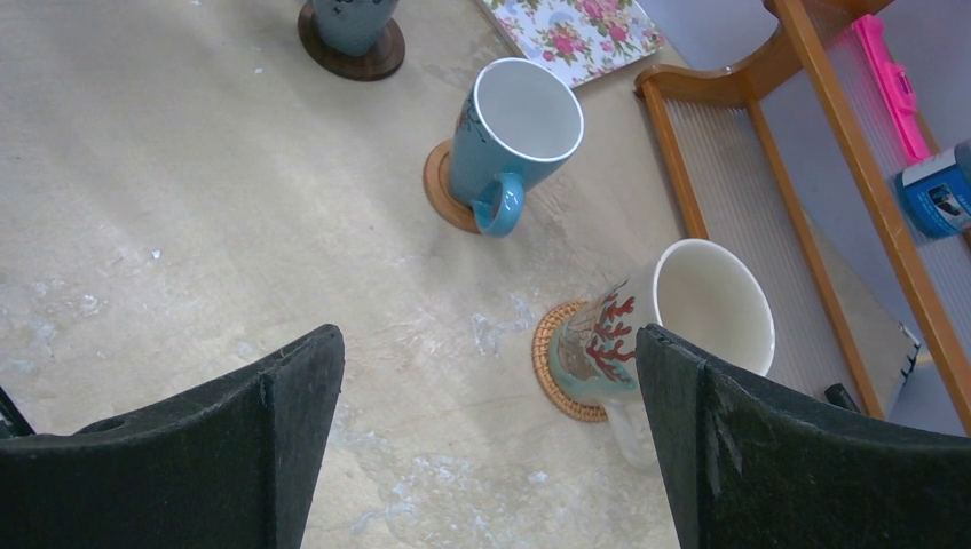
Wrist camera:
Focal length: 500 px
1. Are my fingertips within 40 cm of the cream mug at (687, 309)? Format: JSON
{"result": true}
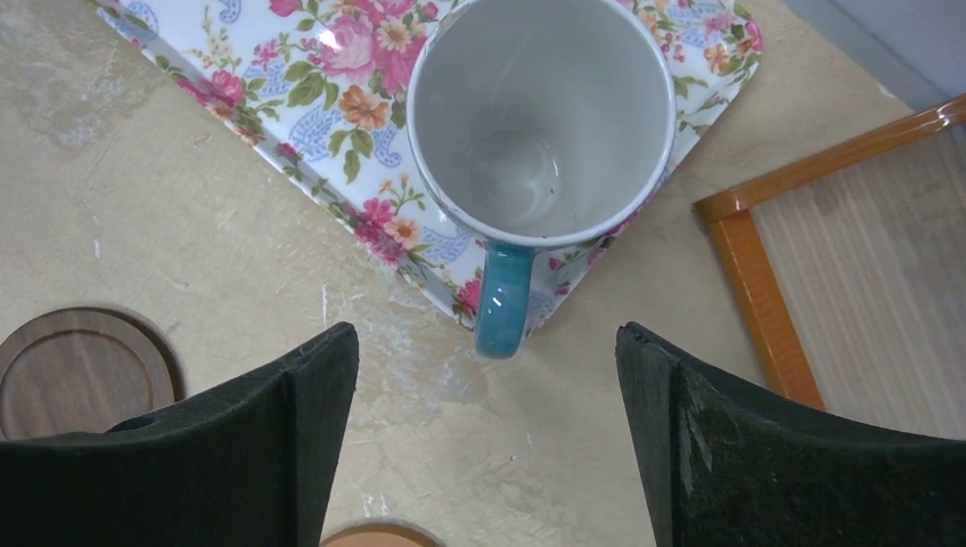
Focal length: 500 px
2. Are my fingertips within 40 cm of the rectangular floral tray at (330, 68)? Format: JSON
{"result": true}
